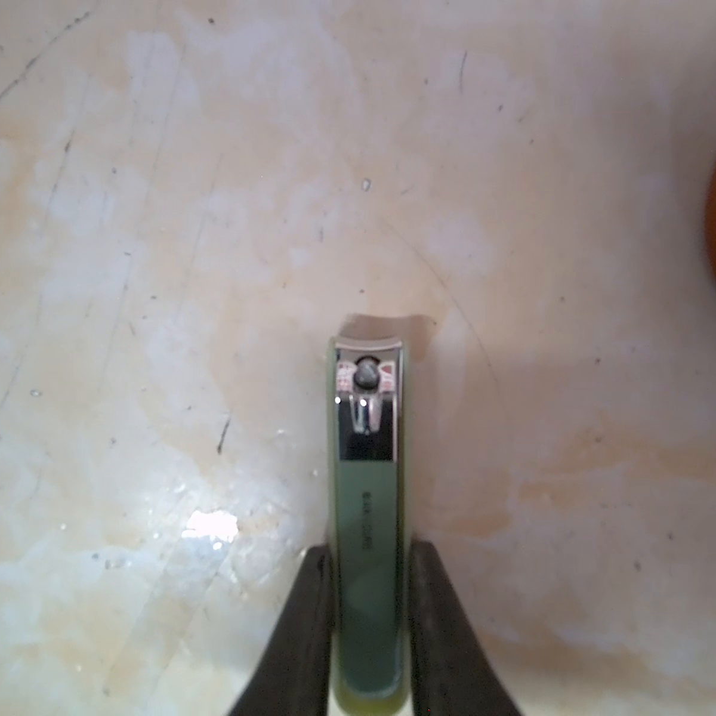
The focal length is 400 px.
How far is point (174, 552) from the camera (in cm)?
10.4
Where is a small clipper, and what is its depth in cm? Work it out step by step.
Position in the image: (365, 401)
Opposite edges: (331, 525), (405, 524)
Span in pixels = sqrt((405 - 331)^2 + (525 - 524)^2) = 74 px
Real span: about 1.7 cm
Depth = focal length * real span / span in pixels = 400 * 1.7 / 74 = 9.2 cm
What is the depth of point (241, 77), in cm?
9.9
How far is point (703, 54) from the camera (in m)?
0.092
